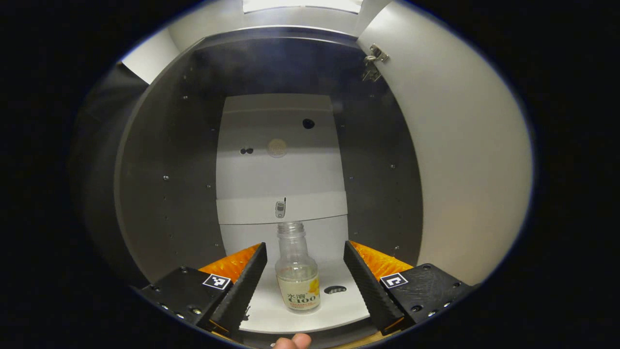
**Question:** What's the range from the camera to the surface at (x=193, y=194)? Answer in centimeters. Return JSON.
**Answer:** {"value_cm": 23.1}

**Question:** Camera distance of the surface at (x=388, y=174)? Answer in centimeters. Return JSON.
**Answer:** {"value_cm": 23.2}

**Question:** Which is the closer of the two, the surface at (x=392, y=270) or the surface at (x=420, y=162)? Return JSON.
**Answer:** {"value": "surface at (x=392, y=270)"}

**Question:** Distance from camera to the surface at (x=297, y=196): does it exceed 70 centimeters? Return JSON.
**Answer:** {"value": false}

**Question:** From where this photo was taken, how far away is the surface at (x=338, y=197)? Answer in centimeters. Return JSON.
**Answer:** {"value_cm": 39.7}

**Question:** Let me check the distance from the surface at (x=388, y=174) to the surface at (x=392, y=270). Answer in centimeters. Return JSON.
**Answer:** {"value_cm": 18.5}

